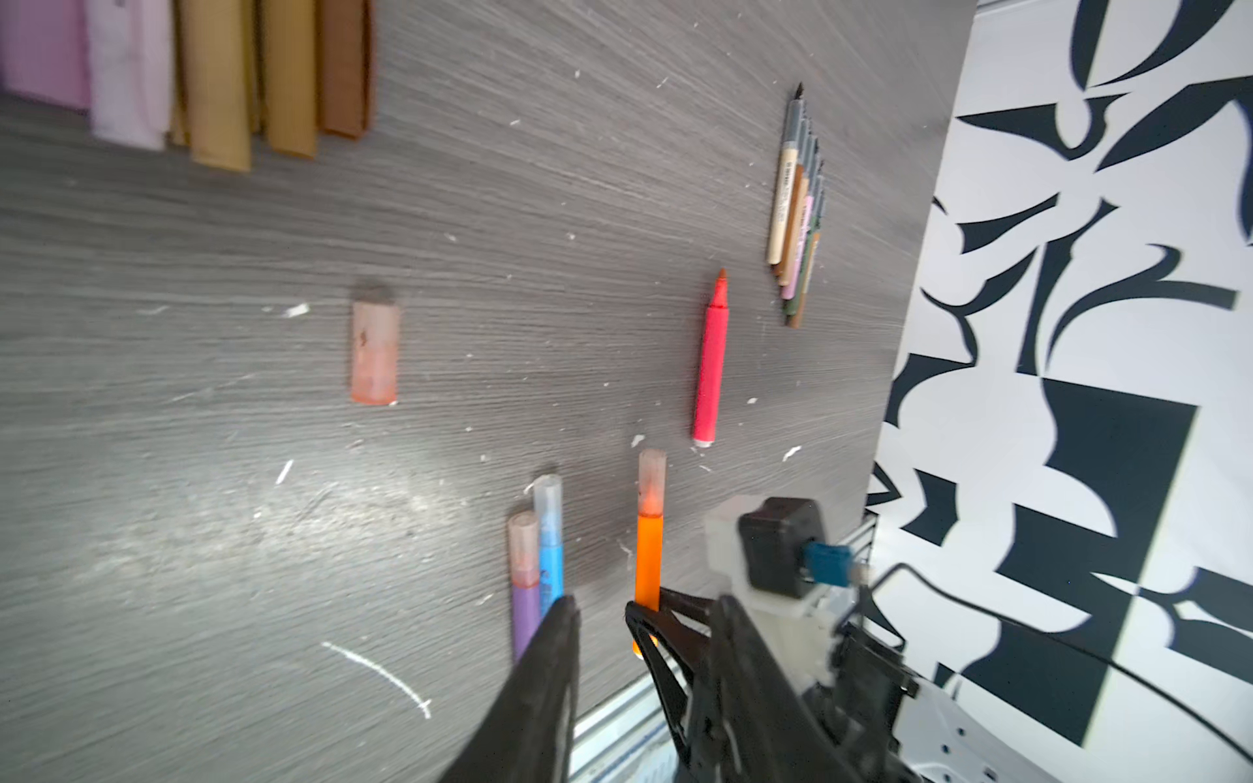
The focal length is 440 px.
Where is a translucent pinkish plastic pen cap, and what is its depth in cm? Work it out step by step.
Pixel: (524, 523)
Endpoints: (522, 512), (524, 587)
Apparent size = sqrt((524 - 522)^2 + (587 - 512)^2) = 75 px
Physical size: about 3.8 cm
Distance from the camera = focal length * physical size / apparent size = 440 * 3.8 / 75 = 22.3 cm
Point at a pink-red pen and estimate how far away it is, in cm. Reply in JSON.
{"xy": [715, 314], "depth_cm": 30.5}
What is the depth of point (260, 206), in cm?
14.4
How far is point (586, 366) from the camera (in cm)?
25.1
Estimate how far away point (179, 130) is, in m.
0.124
